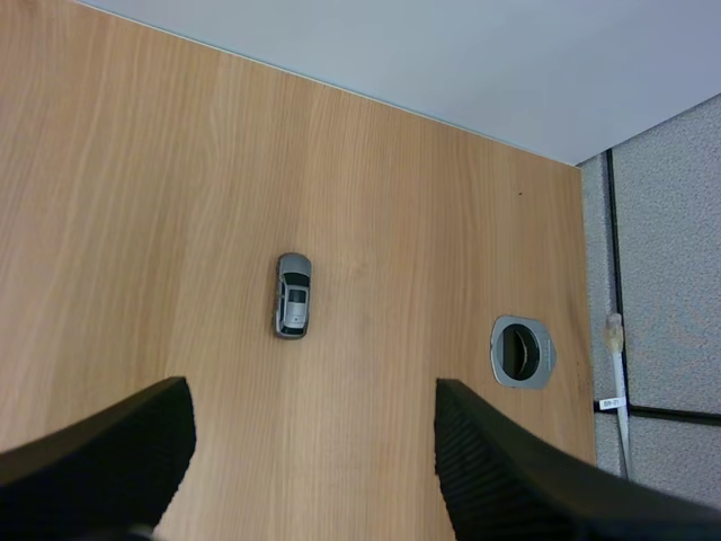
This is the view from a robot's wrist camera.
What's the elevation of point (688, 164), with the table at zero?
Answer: 12.4cm
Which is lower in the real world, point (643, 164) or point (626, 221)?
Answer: point (626, 221)
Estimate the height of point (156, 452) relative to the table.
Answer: 23.3cm
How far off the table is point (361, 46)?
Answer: 6.0cm
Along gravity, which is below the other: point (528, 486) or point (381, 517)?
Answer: point (381, 517)
